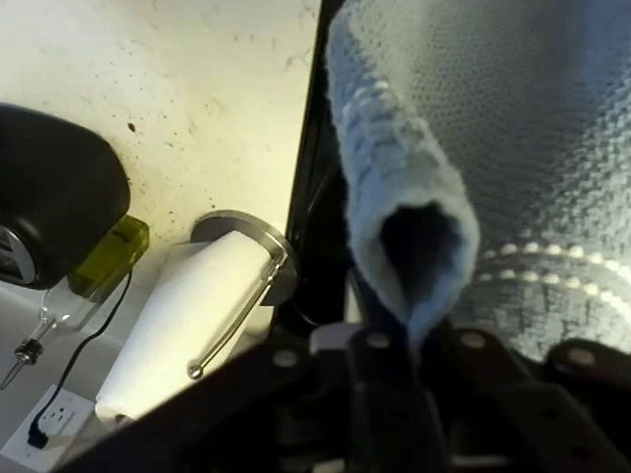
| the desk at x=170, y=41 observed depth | 73.4 centimeters |
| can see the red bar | no |
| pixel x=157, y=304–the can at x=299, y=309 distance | no can visible |
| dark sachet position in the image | not in the image |
